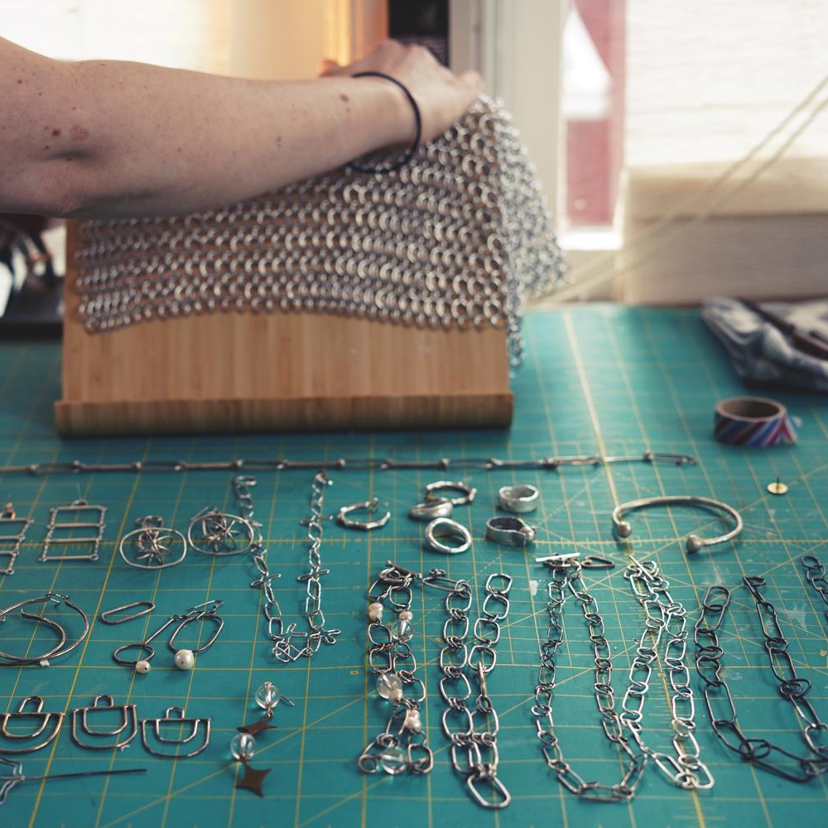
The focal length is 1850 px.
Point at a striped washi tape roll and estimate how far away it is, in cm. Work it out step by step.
Position in the image: (753, 422)
Endpoints: (715, 417), (795, 427)
Span in the image = sqrt((795 - 715)^2 + (427 - 417)^2) = 81 px
Physical span: about 4.3 cm
Depth = focal length * physical span / span in the image = 1850 * 4.3 / 81 = 98.2 cm
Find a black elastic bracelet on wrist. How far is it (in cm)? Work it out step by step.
Position in the image: (415, 138)
Endpoints: (389, 171), (397, 79)
Span in the image = sqrt((397 - 389)^2 + (171 - 79)^2) = 92 px
Physical span: about 5.1 cm
Depth = focal length * physical span / span in the image = 1850 * 5.1 / 92 = 102.6 cm
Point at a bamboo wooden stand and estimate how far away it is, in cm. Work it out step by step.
Position in the image: (275, 374)
Endpoints: (66, 370), (506, 377)
Span in the image = sqrt((506 - 66)^2 + (377 - 370)^2) = 440 px
Physical span: about 24.7 cm
Depth = focal length * physical span / span in the image = 1850 * 24.7 / 440 = 103.9 cm
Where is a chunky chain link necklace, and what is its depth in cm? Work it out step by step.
Position in the image: (472, 681)
Endpoints: (464, 582), (482, 806)
Span in the image = sqrt((482 - 464)^2 + (806 - 582)^2) = 225 px
Physical span: about 9.9 cm
Depth = focal length * physical span / span in the image = 1850 * 9.9 / 225 = 81.4 cm
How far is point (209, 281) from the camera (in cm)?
104.5
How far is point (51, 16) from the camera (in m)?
1.328
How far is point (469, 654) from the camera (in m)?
0.836
